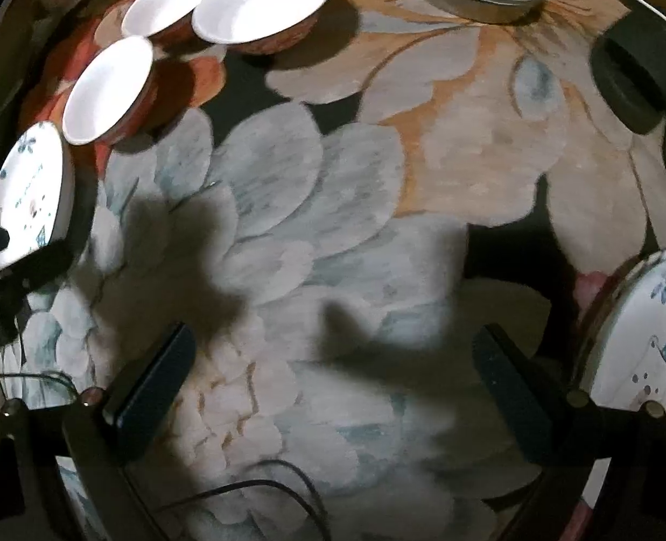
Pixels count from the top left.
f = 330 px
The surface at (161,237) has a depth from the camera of 22.9 cm.
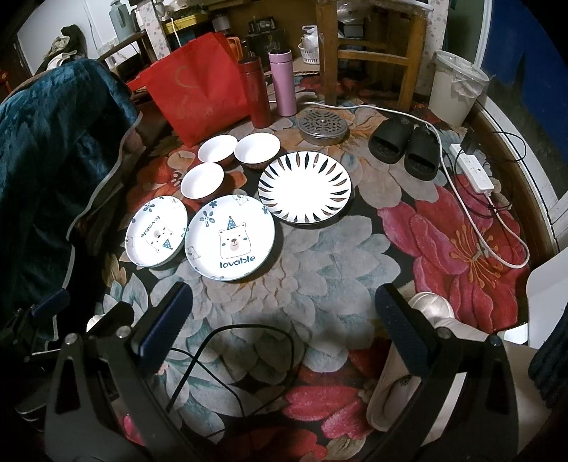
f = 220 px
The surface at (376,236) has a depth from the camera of 41.1 cm.
